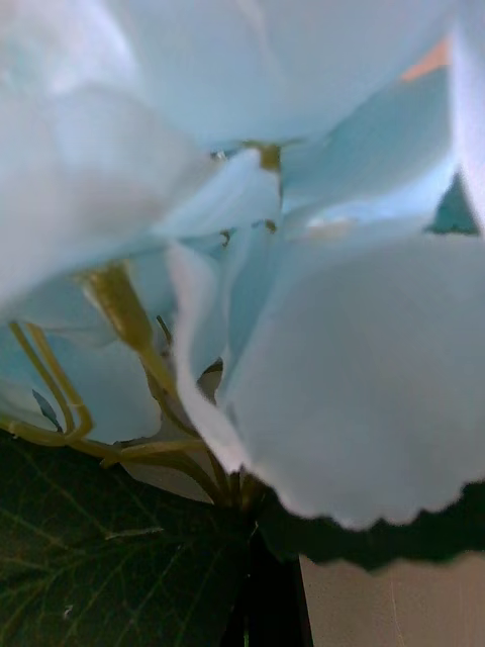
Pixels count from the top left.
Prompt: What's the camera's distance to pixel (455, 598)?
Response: Around 3.9 inches.

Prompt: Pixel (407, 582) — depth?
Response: It's 3.9 inches away.

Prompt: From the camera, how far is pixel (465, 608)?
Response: Roughly 3.8 inches.

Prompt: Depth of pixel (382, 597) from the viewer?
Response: I'd estimate 3.9 inches.

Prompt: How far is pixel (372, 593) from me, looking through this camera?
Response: Close to 3.9 inches.

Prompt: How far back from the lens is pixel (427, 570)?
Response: 3.9 inches from the camera.

